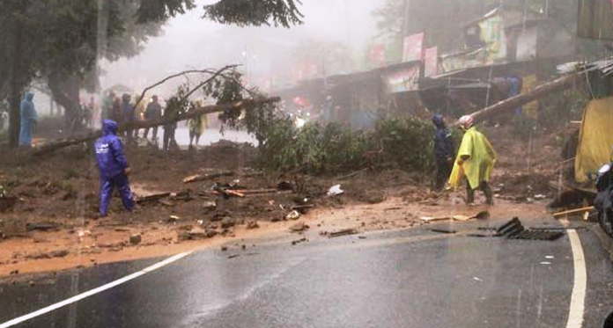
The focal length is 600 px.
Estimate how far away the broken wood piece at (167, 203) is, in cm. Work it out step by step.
Edges: (158, 202), (175, 204)
Actual size ~ 31.6 cm
Apparent size = sqrt((175 - 158)**2 + (204 - 202)**2) = 17 px
Depth = focal length * actual size / apparent size = 600 * 31.6 / 17 = 1115.3 cm
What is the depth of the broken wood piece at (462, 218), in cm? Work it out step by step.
Edges: (452, 216), (473, 218)
Actual size ~ 35.1 cm
Apparent size = sqrt((473 - 452)**2 + (218 - 216)**2) = 21 px
Depth = focal length * actual size / apparent size = 600 * 35.1 / 21 = 1002.9 cm
